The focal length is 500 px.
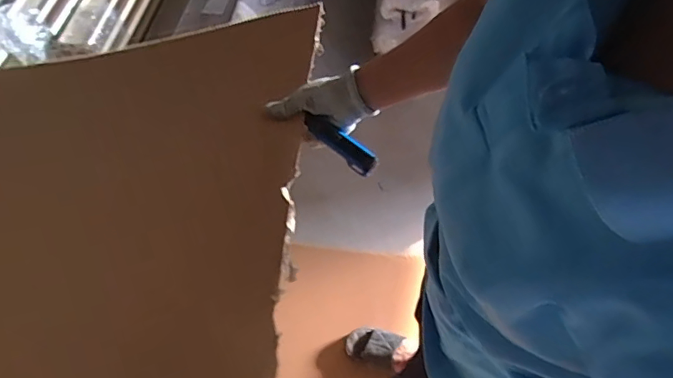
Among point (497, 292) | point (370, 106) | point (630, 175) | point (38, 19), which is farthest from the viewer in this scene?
point (38, 19)

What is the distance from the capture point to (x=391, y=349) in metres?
1.207

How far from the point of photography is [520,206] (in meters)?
0.266

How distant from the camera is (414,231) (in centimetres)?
143.3

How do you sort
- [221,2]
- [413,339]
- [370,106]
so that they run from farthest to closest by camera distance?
1. [221,2]
2. [413,339]
3. [370,106]

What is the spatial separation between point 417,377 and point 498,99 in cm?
58.3

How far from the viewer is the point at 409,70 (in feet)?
1.806

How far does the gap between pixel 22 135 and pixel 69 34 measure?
0.572 m

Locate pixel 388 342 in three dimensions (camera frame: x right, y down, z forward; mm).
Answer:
(126, 377, 1215)

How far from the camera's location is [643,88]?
179mm

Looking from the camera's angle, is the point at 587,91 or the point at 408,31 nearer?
the point at 587,91

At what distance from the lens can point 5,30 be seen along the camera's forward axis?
1.343 meters

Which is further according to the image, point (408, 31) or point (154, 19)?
point (154, 19)

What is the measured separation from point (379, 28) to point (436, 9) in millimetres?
166

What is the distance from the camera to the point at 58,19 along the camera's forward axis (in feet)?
4.730

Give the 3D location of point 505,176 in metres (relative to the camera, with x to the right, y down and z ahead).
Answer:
(0.096, -0.007, 0.282)

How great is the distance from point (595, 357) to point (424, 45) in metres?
0.402

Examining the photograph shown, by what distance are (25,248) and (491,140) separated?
111.1 cm

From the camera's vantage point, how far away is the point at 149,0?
68.13 inches

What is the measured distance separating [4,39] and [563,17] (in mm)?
1548

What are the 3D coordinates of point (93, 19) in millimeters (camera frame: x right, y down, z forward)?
(-721, -504, 1476)

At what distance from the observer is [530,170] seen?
0.263 m

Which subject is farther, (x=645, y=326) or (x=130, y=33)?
(x=130, y=33)
